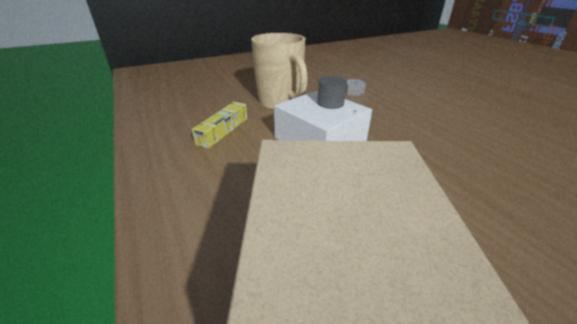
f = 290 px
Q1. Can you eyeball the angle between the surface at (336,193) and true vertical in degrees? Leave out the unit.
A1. 90

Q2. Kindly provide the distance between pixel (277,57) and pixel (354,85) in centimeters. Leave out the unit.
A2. 15.4

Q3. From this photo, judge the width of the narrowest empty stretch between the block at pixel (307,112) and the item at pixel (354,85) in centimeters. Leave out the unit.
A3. 11.1

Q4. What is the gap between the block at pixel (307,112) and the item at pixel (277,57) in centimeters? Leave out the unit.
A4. 1.7

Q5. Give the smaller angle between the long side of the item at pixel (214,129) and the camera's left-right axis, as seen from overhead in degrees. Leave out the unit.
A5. 66

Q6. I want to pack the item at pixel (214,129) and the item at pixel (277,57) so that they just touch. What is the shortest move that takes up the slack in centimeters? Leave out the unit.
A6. 4.5

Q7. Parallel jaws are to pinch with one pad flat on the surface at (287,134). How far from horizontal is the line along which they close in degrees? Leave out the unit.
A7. 0

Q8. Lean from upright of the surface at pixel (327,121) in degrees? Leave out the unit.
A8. 90

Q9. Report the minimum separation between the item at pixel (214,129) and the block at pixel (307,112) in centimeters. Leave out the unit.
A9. 6.1

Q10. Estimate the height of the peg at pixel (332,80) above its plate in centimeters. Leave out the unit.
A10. 2.9

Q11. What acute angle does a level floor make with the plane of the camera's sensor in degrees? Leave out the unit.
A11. 55

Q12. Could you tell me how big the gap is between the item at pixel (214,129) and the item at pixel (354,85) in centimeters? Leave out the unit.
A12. 18.5

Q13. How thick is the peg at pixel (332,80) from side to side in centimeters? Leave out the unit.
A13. 3.3

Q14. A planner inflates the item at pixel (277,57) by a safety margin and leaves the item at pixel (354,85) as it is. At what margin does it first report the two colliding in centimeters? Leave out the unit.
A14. 8.3

